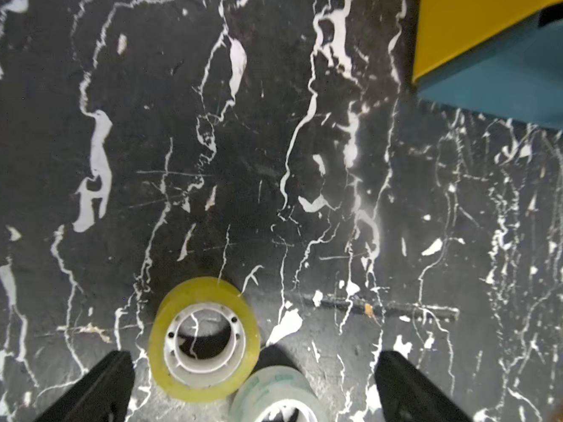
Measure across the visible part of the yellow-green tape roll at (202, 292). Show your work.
Physical span ≈ 4.7 cm
Opposite edges: (149, 339), (259, 339)
Apparent span = 259 - 149 = 110 px
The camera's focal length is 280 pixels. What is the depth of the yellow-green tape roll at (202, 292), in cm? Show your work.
Depth = focal length · physical span / apparent span = 280 · 4.7 / 110 = 12.0 cm
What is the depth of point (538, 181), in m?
0.186
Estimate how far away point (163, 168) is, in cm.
13.5
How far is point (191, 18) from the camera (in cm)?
13.7
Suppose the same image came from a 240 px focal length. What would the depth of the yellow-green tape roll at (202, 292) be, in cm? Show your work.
Depth = focal length · physical span / apparent span = 240 · 4.7 / 110 = 10.3 cm
